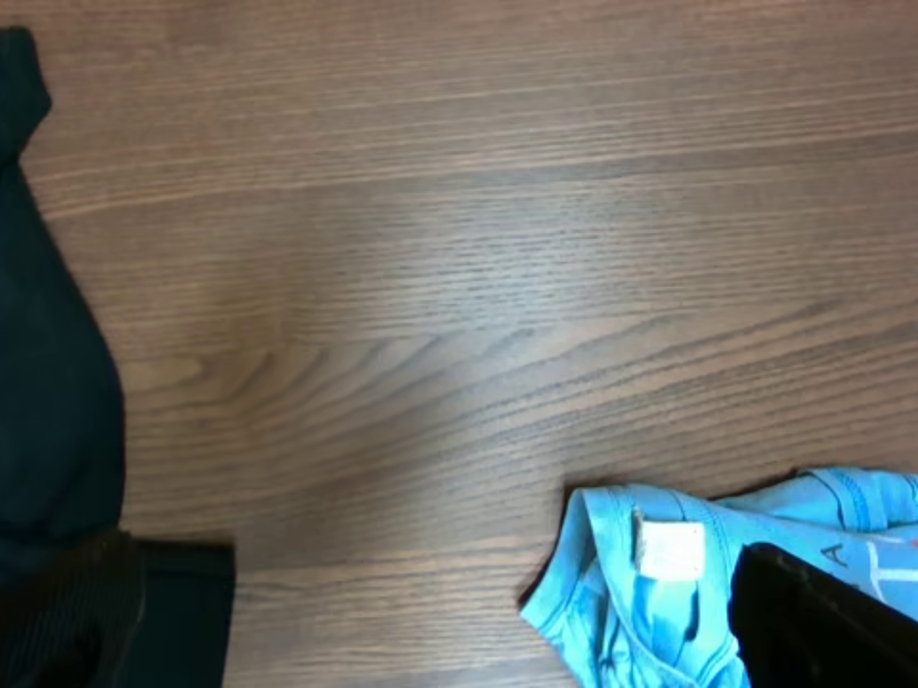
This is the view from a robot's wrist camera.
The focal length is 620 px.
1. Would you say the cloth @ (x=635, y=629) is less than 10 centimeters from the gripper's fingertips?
No.
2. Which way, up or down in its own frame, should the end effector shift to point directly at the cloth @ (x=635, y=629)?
Down.
